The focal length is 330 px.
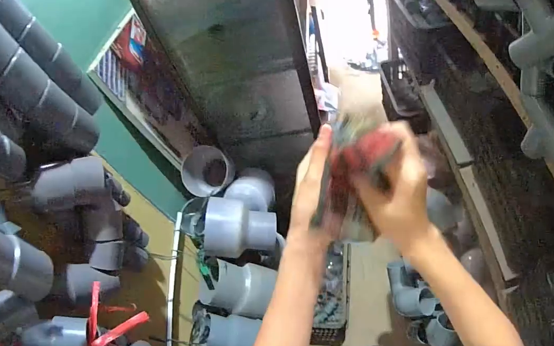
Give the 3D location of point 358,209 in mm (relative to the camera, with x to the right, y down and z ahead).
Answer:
(73, 33, 286)

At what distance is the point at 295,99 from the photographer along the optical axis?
84.9 cm

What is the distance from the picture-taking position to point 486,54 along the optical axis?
0.41 metres

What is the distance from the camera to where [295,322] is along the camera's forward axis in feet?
1.05

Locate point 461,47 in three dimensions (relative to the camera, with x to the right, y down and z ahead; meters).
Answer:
(0.414, -0.308, 0.635)

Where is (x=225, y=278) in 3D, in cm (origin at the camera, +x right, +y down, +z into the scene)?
(-12.8, 24.5, 73.7)

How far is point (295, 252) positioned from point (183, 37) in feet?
2.21

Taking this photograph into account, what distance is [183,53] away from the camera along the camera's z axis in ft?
2.67

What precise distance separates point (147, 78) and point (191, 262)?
0.52 meters

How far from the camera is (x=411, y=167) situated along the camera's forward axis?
0.26 metres

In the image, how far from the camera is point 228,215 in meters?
0.73

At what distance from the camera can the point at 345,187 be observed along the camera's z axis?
0.29 meters

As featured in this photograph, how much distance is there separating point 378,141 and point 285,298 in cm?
18.5

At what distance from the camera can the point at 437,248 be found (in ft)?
0.94

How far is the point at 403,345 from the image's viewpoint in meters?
1.04
